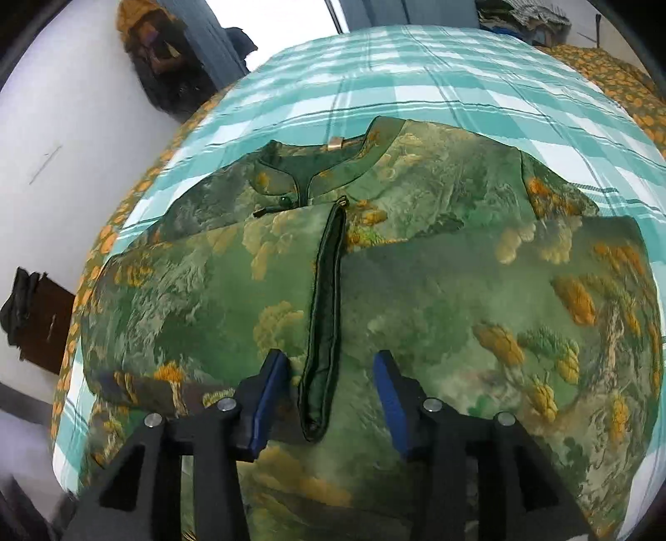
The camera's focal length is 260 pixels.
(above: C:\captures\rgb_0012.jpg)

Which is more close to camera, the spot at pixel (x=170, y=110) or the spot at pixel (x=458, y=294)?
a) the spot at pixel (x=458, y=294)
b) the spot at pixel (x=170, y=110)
a
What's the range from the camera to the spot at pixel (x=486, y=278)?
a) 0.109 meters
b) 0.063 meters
a
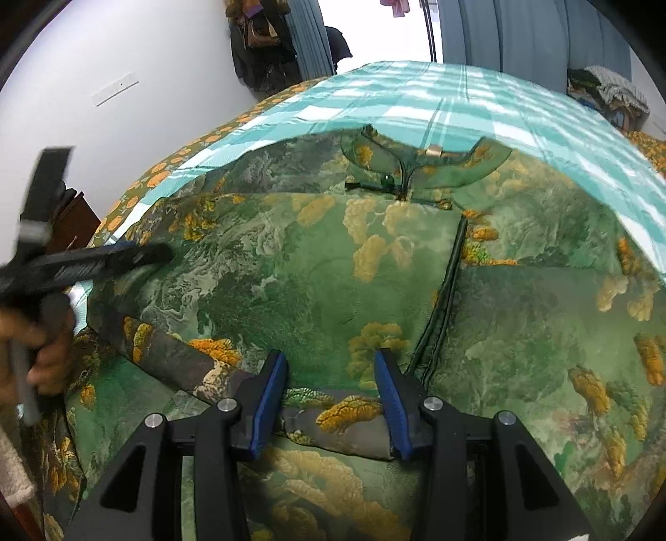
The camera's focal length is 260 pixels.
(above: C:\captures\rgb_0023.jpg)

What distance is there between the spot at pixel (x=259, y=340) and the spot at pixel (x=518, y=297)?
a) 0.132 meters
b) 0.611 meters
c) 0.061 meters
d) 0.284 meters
a
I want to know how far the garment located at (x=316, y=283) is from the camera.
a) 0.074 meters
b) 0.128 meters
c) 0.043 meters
b
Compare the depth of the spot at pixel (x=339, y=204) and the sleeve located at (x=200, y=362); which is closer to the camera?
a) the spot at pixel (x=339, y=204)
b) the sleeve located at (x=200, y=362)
b
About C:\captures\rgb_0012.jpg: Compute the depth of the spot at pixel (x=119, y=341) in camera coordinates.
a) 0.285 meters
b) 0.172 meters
b
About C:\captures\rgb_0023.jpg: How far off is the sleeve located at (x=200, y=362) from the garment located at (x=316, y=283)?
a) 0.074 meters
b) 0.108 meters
a
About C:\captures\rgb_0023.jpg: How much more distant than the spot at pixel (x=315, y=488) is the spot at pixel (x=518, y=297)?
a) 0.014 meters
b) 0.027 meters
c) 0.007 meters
b
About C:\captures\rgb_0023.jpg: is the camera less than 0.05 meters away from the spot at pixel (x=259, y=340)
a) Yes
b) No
b
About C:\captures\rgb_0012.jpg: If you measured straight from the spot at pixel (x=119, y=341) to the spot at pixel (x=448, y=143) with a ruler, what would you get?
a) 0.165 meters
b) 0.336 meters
b
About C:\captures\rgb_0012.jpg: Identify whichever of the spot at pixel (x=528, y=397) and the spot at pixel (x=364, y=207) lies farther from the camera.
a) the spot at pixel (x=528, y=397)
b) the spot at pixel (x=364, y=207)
b
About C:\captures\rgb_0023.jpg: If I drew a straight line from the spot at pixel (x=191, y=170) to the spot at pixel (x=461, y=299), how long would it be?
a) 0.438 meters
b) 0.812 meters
a
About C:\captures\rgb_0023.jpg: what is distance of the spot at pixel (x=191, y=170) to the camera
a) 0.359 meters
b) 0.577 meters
a
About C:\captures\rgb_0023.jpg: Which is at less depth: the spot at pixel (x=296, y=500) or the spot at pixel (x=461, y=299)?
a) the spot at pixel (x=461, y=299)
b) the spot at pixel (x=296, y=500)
b
